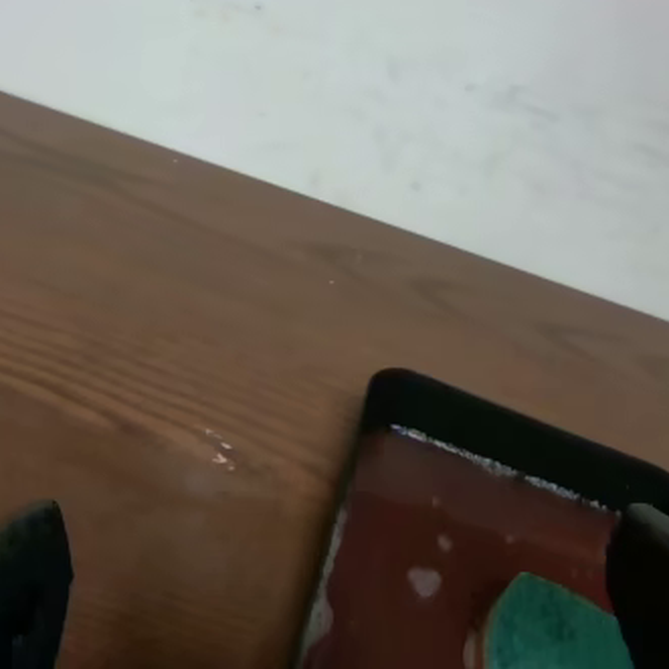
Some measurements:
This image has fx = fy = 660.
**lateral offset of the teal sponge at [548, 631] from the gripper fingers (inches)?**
Right 3.3in

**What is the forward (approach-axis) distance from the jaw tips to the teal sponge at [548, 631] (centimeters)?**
10.3cm

